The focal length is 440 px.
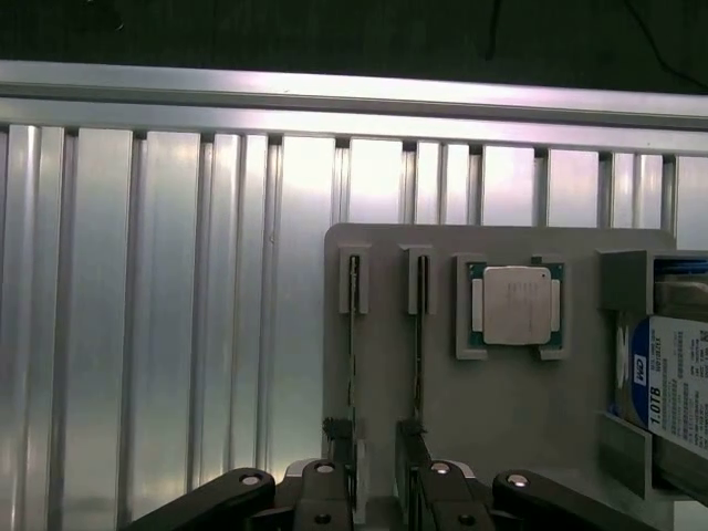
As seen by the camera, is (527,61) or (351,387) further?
(527,61)

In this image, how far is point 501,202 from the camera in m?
0.258

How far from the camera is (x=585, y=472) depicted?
0.821 feet

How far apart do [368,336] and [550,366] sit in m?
0.106

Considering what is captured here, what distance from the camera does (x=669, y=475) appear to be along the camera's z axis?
206 mm

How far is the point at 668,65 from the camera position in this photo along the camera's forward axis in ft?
3.768

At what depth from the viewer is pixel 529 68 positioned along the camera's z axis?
112.2 centimetres

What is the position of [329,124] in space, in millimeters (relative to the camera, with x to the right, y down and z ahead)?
(-14, -86, 257)

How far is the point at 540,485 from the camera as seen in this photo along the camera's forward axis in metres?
0.097

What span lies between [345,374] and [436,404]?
0.178ft

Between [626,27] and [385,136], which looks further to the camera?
[626,27]

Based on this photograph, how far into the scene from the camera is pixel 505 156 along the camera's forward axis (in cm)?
26.0

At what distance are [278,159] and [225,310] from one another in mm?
94

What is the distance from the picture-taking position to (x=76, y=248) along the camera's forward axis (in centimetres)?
25.1

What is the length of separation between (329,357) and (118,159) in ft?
0.552

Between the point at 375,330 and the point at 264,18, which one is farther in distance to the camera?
the point at 264,18

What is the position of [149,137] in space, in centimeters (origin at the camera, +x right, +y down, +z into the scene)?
(-11.9, -7.8, 25.3)
